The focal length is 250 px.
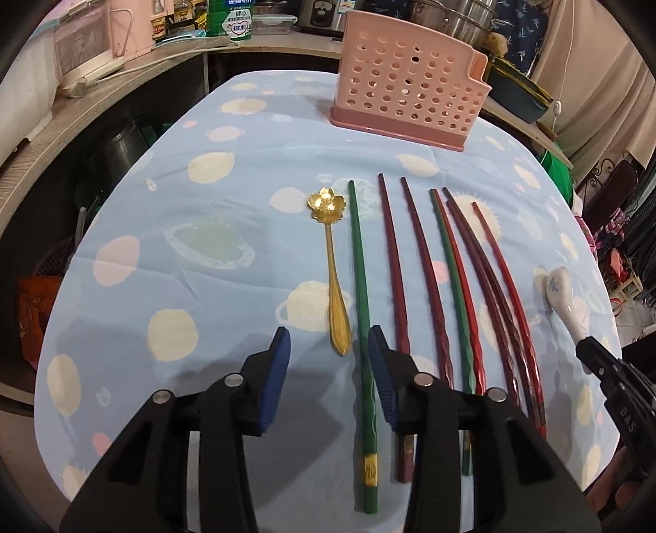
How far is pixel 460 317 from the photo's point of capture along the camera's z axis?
15.5cm

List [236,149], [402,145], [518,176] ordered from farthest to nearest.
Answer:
[518,176]
[402,145]
[236,149]

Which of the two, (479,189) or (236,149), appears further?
(479,189)

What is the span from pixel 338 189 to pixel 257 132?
0.402ft

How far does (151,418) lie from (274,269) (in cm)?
11.6

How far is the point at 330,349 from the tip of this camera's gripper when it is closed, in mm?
13

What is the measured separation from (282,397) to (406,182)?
202 mm

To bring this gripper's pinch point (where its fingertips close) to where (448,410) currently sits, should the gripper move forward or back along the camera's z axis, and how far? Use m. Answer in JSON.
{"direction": "back", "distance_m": 0.072}

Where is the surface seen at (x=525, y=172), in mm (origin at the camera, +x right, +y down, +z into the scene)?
(338, -160, 311)

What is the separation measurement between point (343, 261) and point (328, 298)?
0.029 m

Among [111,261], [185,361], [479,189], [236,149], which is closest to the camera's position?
[185,361]

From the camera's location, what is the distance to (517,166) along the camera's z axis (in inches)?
12.47

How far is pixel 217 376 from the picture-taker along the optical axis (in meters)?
0.117

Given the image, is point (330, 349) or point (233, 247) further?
point (233, 247)

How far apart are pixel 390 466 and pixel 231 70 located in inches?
33.00

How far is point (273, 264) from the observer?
0.158 meters

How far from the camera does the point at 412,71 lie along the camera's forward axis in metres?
0.198

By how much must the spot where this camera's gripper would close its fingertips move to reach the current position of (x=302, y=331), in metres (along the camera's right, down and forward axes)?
(-0.014, 0.002, 0.008)

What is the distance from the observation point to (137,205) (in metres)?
0.166

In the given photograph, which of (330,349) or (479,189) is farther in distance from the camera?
(479,189)

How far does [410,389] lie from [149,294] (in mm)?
156

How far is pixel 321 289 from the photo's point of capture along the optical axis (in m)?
0.154

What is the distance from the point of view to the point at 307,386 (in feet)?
0.402

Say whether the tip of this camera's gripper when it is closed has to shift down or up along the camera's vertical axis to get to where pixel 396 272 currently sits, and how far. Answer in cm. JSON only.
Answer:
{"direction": "up", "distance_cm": 3.1}

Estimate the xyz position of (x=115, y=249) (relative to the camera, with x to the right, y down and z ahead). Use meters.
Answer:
(-0.165, -0.013, 0.142)

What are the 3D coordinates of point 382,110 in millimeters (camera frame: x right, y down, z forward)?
(62, -180, 246)

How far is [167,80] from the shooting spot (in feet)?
1.211
